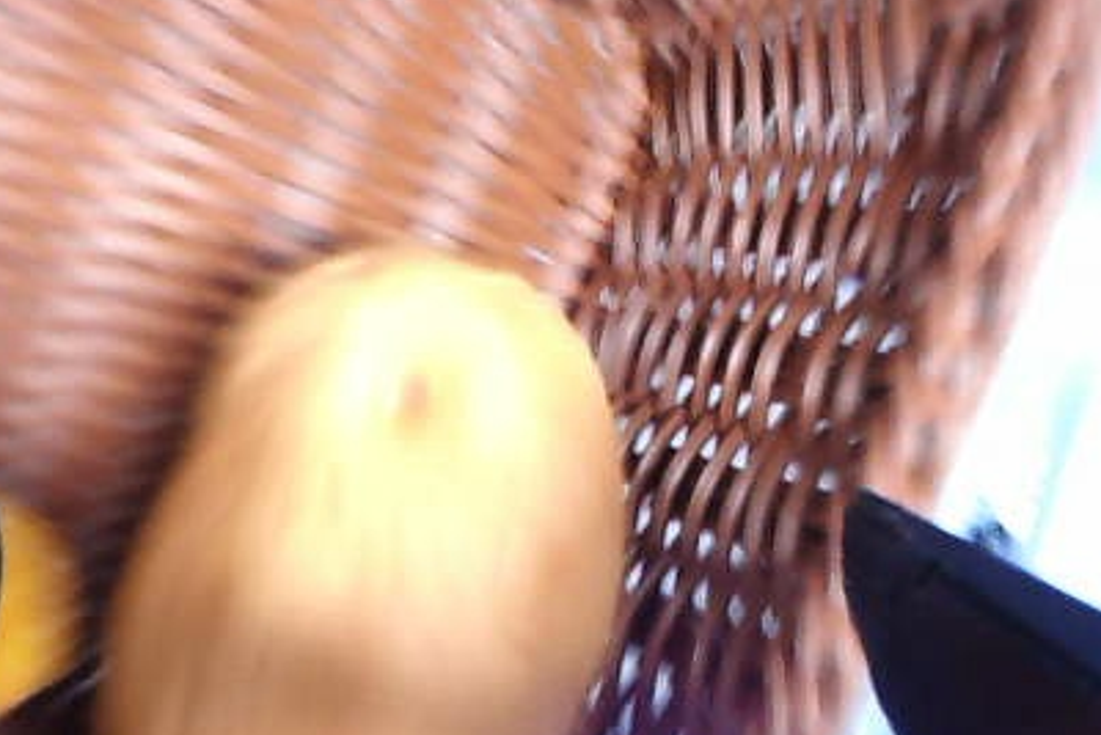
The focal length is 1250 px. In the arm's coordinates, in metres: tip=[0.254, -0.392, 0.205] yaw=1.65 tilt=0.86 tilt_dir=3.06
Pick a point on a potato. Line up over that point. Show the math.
Potato: pixel (364, 576)
Going straight down, the gripper lands at: (361, 649)
Offset right in the picture ≈ 0.000 m
Offset up in the picture ≈ 0.010 m
Picture right, in the arm's axes = (cos(yaw), sin(yaw)) = (cos(1.65), sin(1.65)) = (-0.079, 0.997)
Picture up, in the arm's axes = (-sin(yaw), cos(yaw)) = (-0.997, -0.079)
Move = offset right * picture right + offset up * picture up = 0.000 * (-0.079, 0.997) + 0.010 * (-0.997, -0.079) = (-0.010, -0.001) m
New position = tip + move = (0.254, -0.392) + (-0.010, -0.001) = (0.244, -0.393) m
Length of the move = sqrt((-0.010)^2 + (-0.001)^2) = 0.010 m
Lined up before moving (within 0.02 m)? 0.010 < 0.02, so yes
